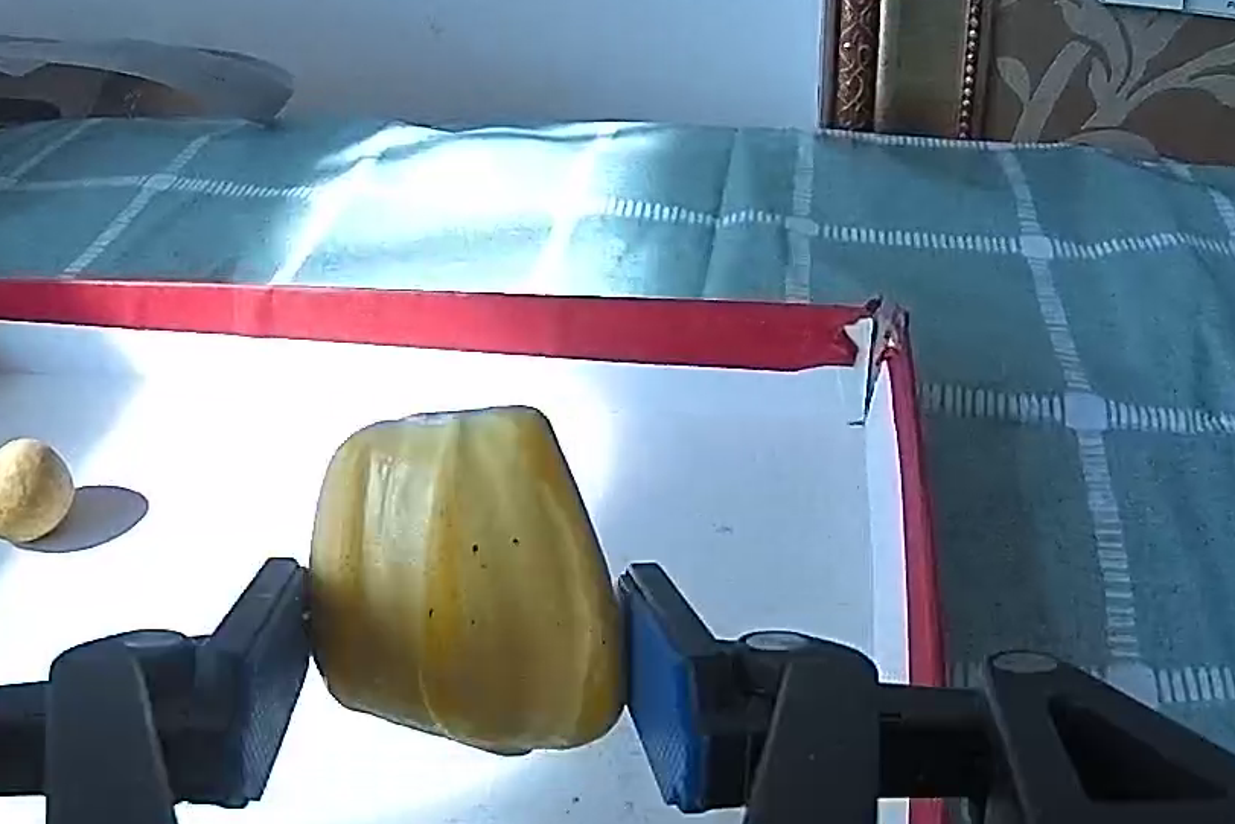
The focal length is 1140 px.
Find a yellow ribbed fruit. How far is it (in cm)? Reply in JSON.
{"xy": [459, 573], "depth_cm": 12.5}
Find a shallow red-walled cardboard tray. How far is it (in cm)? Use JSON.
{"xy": [739, 442], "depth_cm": 29.5}
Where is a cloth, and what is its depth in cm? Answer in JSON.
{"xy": [1170, 504], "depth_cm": 26.5}
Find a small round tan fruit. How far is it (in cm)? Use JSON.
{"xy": [19, 491], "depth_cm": 27.7}
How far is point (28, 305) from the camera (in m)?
0.356
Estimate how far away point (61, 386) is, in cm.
34.5
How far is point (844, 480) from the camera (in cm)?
27.9
